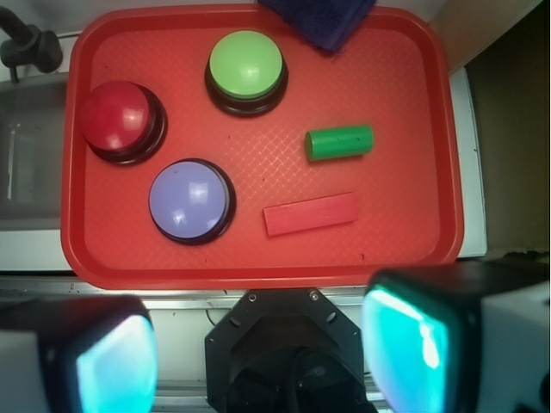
Operator: Tell me the distance from the viewpoint to the green button. Measure in cm. Don't guess: give "absent" if it isn't shown.
Robot: 26.3
Operator: Where in the image can you see the red button? Don't guess: give "absent" if it isn't shown.
Robot: (120,118)
Operator: Give the depth of the red block relative to the camera. Measure in cm. Don't guess: give "absent" if it isn't shown.
Robot: 27.7
Operator: What's the range from the camera to the purple button? Measure in cm. Don't guess: give "absent" if it isn't shown.
Robot: 25.2
